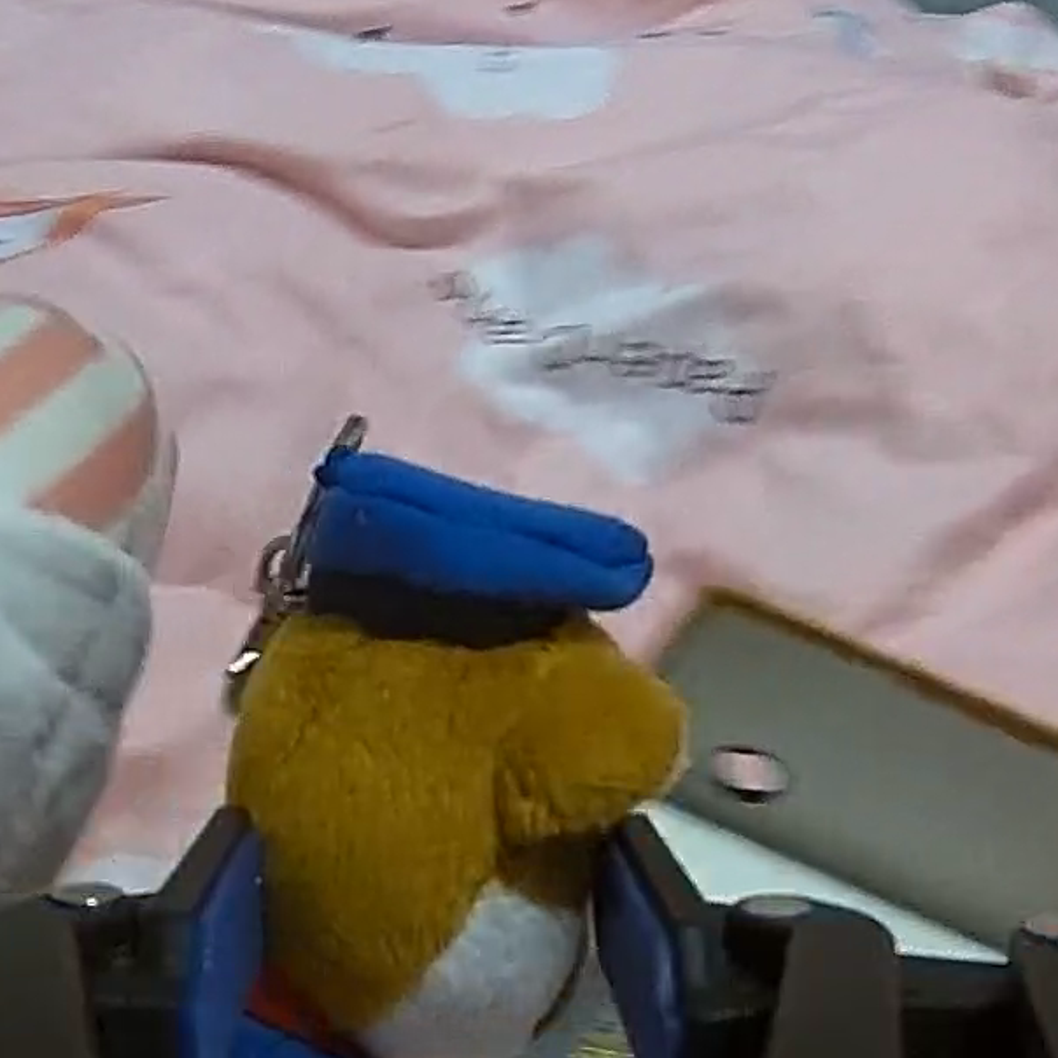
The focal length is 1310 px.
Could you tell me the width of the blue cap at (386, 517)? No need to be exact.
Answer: 11 mm.
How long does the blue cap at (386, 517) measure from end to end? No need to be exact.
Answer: 34 mm.
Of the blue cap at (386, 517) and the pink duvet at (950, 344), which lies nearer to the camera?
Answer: The blue cap.
